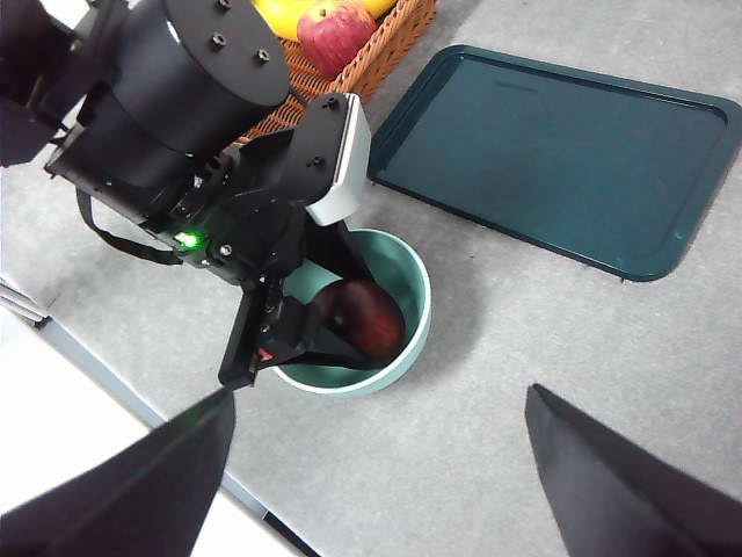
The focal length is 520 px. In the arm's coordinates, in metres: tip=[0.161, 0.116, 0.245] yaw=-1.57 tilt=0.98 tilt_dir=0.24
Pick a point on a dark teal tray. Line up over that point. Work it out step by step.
Dark teal tray: at (557, 152)
Spot straight below the gripper: (508, 528)
Error right in the picture ≈ 0.072 m
Error up in the picture ≈ 0.264 m
Picture right, in the arm's axes = (cos(yaw), sin(yaw)) = (cos(-1.57), sin(-1.57)) = (0.001, -1.000)
Picture up, in the arm's axes = (-sin(yaw), cos(yaw)) = (1.000, 0.001)
Move = error right × picture right + error up × picture up = 0.072 × (0.001, -1.000) + 0.264 × (1.000, 0.001) = (0.264, -0.072) m
Target = tip + move = (0.161, 0.116) + (0.264, -0.072) = (0.425, 0.044) m
Distance to move = √(0.264² + (-0.072)²) = 0.274 m
Lined up already (within 0.02 m)? 0.274 ≥ 0.02, so no
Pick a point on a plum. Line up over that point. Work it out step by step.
Plum: at (369, 319)
Spot straight below the gripper: (508, 528)
Error right in the picture ≈ -0.064 m
Error up in the picture ≈ 0.113 m
Picture right, in the arm's axes = (cos(yaw), sin(yaw)) = (cos(-1.57), sin(-1.57)) = (0.001, -1.000)
Picture up, in the arm's axes = (-sin(yaw), cos(yaw)) = (1.000, 0.001)
Move = error right × picture right + error up × picture up = -0.064 × (0.001, -1.000) + 0.113 × (1.000, 0.001) = (0.113, 0.064) m
Target = tip + move = (0.161, 0.116) + (0.113, 0.064) = (0.274, 0.180) m
Distance to move = √(0.113² + 0.064²) = 0.130 m
Lined up already (within 0.02 m)? 0.130 ≥ 0.02, so no
